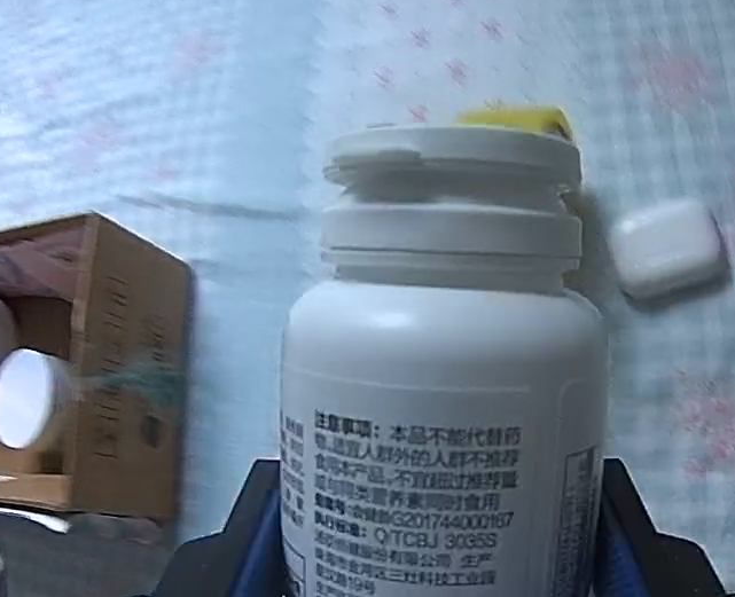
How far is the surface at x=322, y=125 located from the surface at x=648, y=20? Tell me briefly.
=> From the surface at x=322, y=125 to the surface at x=648, y=20 it is 21.4 centimetres.
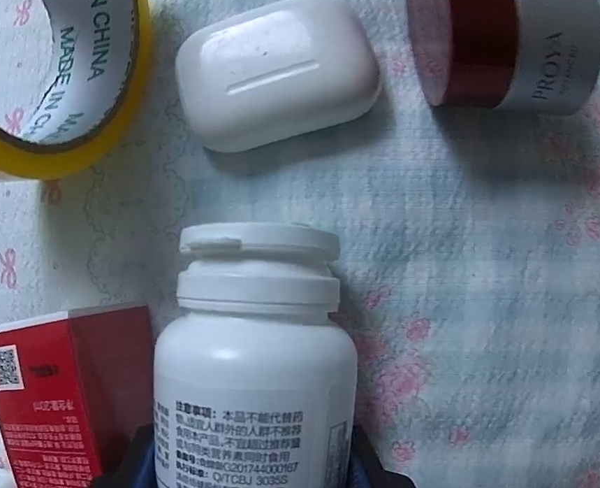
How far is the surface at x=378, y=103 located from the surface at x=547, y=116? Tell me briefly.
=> From the surface at x=378, y=103 to the surface at x=547, y=116 it is 5.3 centimetres.
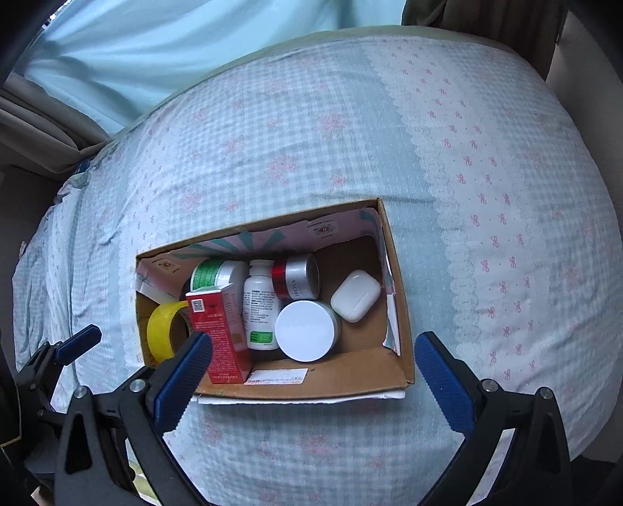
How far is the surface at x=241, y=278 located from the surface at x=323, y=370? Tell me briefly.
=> From the surface at x=241, y=278 to the surface at x=323, y=370 it is 13.9 centimetres.
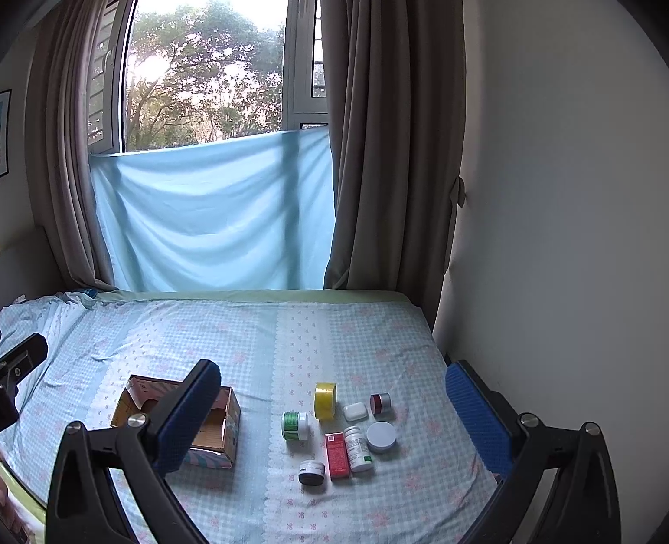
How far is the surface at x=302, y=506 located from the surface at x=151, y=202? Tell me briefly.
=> From the surface at x=302, y=506 to the surface at x=151, y=202 it is 131.0 centimetres.
